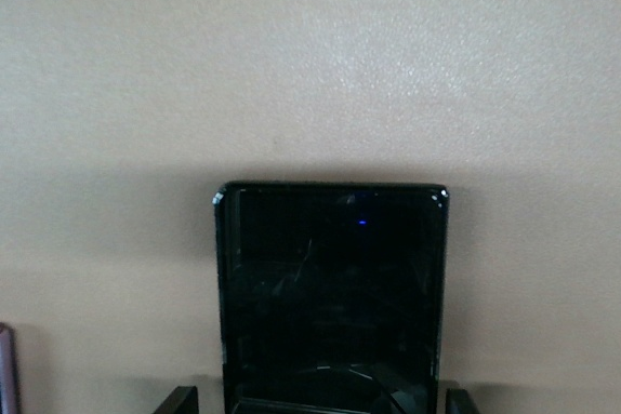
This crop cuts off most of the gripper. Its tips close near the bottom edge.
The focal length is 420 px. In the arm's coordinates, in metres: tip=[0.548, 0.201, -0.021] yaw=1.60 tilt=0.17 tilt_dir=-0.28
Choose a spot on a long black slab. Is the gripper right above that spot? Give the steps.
Long black slab: pixel (333, 299)
Going straight down, the gripper lands at: (323, 397)
Error right in the image ≈ 0.007 m
Error up in the image ≈ 0.051 m
Image right, in the arm's axes = (cos(yaw), sin(yaw)) = (cos(1.60), sin(1.60)) = (-0.029, 1.000)
Image up, in the arm's axes = (-sin(yaw), cos(yaw)) = (-1.000, -0.029)
Move = error right × image right + error up × image up = 0.007 × (-0.029, 1.000) + 0.051 × (-1.000, -0.029) = (-0.051, 0.006) m
Target = tip + move = (0.548, 0.201) + (-0.051, 0.006) = (0.497, 0.207) m
Length of the move = √((-0.051)² + 0.006²) = 0.051 m
Lined up (within 0.02 m)? 0.051 ≥ 0.02, so no
